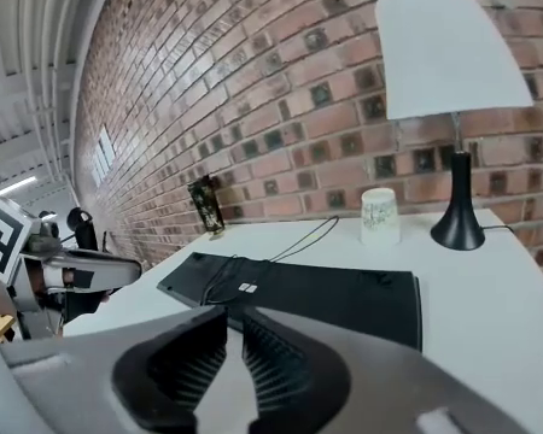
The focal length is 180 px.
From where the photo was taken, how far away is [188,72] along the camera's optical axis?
0.46 meters

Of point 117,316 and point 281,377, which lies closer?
point 281,377

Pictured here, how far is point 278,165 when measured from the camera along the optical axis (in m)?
0.48

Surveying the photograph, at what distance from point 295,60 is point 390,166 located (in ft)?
1.01

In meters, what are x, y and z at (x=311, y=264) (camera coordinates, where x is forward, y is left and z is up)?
(0.318, -0.072, -0.083)

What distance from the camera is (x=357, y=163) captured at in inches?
15.26

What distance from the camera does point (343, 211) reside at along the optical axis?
1.467ft

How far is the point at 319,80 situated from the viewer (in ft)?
1.13

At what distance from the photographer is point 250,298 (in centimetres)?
24.2

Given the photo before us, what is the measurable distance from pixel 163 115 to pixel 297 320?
82.0 cm

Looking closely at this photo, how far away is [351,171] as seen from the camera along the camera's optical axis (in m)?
0.40

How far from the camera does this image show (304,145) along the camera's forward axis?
425 mm

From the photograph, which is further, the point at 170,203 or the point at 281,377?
the point at 170,203

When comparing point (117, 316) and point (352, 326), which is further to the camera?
point (117, 316)

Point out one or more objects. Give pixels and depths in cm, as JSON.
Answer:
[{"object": "keyboard", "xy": [328, 286], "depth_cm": 22.5}]

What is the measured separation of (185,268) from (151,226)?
953 millimetres

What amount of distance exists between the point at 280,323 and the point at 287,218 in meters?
0.45

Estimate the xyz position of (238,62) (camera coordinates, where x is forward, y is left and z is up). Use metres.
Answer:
(0.391, 0.070, 0.413)
